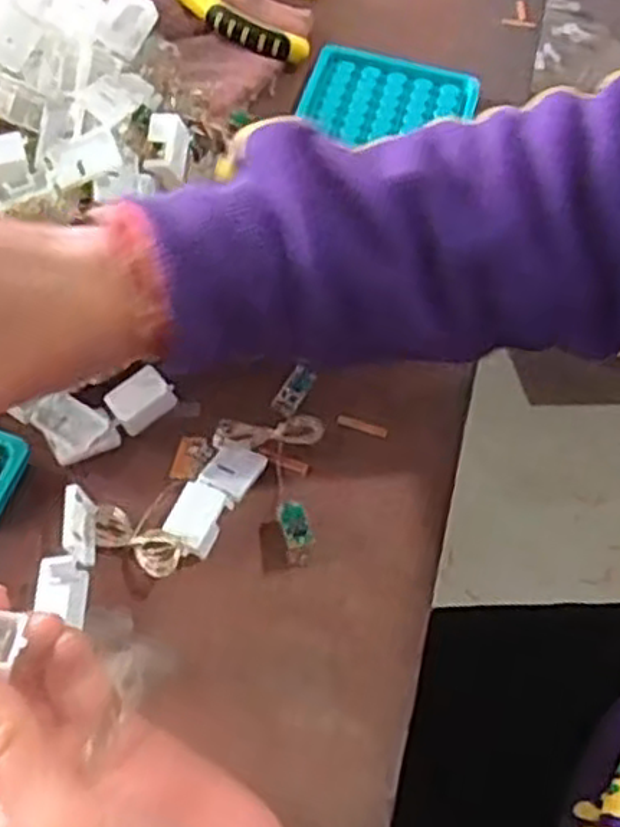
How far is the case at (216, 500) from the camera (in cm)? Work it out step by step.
Endpoints: (252, 450), (185, 551)
Real size ≈ 4.8 cm
Apparent size = √((252 - 185)² + (551 - 450)²) = 121 px
Focal length ≈ 920 px
Distance from the camera = focal length × real size / apparent size = 920 × 4.8 / 121 = 36.5 cm
